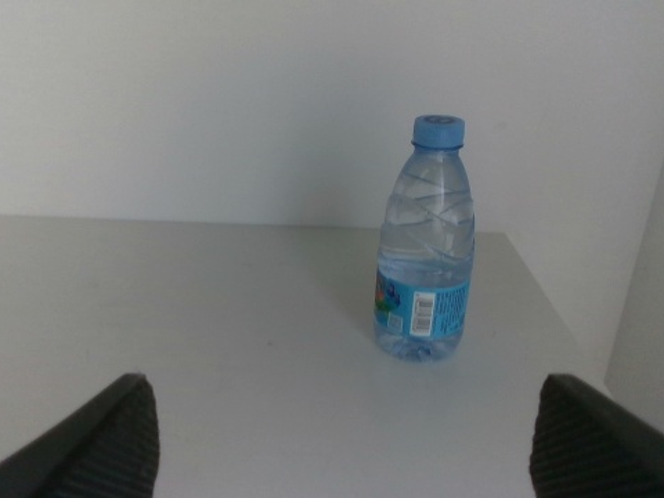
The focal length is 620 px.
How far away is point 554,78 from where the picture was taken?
1.968 ft

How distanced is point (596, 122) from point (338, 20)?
271 mm

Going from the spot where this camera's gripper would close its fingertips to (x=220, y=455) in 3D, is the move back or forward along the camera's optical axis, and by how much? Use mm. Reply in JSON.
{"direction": "forward", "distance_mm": 241}

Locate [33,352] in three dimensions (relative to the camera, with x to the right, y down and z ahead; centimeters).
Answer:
(-20.9, 7.2, 43.5)

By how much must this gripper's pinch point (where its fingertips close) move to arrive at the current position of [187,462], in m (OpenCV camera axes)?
(-0.085, 0.089, 0.233)

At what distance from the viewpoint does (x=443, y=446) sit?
37.7cm

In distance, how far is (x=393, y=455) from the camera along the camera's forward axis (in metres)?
0.366

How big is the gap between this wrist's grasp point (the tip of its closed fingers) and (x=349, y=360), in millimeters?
339

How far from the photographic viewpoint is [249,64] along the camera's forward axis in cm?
58.5

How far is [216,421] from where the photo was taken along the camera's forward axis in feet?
1.262

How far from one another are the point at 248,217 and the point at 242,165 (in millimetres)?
59

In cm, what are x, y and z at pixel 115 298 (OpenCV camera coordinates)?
(-17.8, 4.0, 51.1)

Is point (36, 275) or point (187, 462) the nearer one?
point (187, 462)

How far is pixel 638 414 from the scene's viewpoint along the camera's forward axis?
68.1 centimetres

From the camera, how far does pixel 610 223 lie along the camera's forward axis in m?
0.672

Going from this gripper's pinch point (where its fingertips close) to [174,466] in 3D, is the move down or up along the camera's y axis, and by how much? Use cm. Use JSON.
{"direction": "down", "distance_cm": 9.0}

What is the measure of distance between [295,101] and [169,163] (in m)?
0.142

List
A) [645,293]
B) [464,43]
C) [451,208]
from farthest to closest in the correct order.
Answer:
[645,293]
[464,43]
[451,208]

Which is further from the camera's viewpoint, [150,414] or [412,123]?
[412,123]

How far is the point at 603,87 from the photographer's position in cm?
60.5

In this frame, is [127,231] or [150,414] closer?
[150,414]

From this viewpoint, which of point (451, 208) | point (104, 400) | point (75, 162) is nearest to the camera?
point (104, 400)

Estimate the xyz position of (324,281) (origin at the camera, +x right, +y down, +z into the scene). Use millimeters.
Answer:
(-7, 29, 564)

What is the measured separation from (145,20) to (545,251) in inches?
18.37

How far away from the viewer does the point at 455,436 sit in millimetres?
386

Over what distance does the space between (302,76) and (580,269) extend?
0.368 metres

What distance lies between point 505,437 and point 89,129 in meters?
0.470
